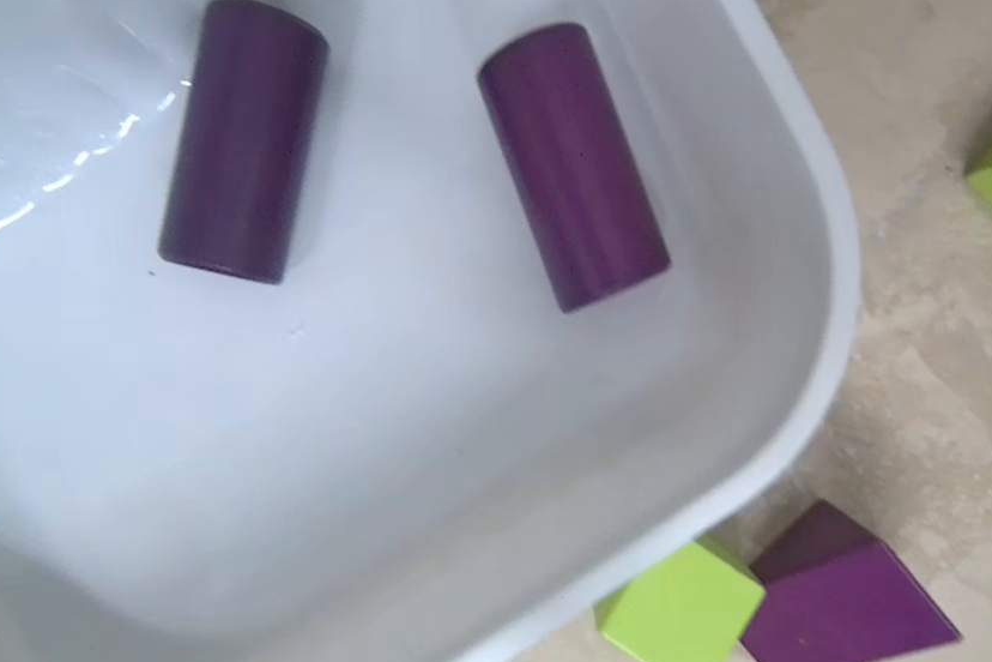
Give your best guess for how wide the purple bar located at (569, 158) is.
In reality, the purple bar located at (569, 158) is 0.027 metres wide.

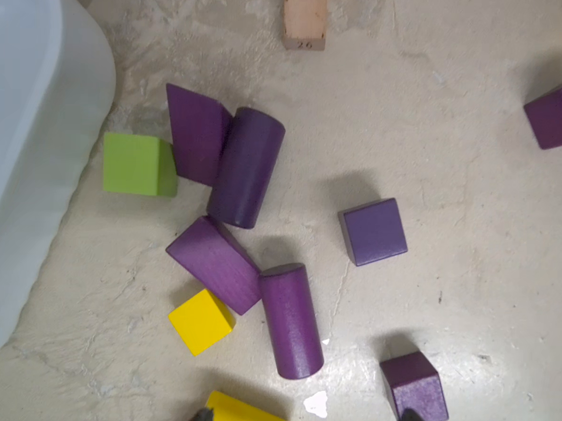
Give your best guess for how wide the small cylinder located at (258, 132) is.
In reality, the small cylinder located at (258, 132) is 0.029 metres wide.

